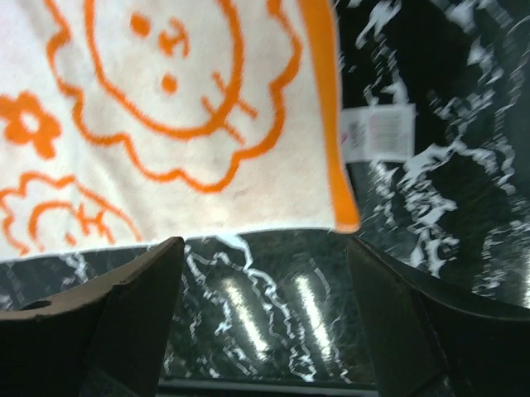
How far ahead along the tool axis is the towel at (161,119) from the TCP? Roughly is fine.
The towel at (161,119) lies ahead of the gripper tips, along the gripper axis, by 4 in.
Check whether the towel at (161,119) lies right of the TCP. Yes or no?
No.
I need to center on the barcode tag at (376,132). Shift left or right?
To bring the tool in line with the barcode tag at (376,132), nudge it right.
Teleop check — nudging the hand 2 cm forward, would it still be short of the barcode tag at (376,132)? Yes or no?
Yes.
